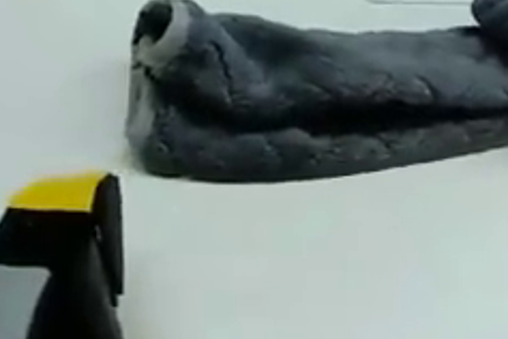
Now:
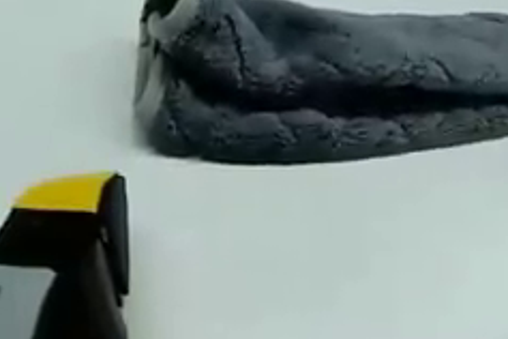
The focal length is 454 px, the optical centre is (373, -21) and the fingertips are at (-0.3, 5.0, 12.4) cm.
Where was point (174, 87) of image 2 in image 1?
[164, 111]
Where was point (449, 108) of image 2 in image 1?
[431, 123]
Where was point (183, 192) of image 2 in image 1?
[175, 210]
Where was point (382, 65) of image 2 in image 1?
[366, 84]
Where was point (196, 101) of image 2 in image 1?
[185, 124]
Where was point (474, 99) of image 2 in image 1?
[457, 114]
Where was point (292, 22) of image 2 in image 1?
[278, 43]
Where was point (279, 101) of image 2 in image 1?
[266, 122]
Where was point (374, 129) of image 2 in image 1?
[356, 147]
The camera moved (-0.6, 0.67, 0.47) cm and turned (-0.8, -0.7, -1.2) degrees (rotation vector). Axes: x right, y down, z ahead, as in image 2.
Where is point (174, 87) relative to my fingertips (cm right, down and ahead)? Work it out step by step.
Match in image 1: (164, 111)
Lens distortion: too large to triangulate
Estimated depth ≈ 15.7 cm
Right of the camera ≈ -7.6 cm
Down from the camera ≈ 4.1 cm
From the fingertips = (right, down, depth) - fingertips = (-7.6, 4.1, 15.7) - (-0.3, 5.0, 12.4) = (-7.3, -0.9, 3.3) cm
Between the fingers? no
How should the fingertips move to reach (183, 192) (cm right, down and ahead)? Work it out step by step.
Match in image 1: (175, 210)
Lens distortion: too large to triangulate
Estimated depth ≈ 14.1 cm
Right of the camera ≈ -6.9 cm
Down from the camera ≈ 7.7 cm
From the fingertips = (right, down, depth) - fingertips = (-6.9, 7.7, 14.1) - (-0.3, 5.0, 12.4) = (-6.6, 2.7, 1.7) cm
Between the fingers? no
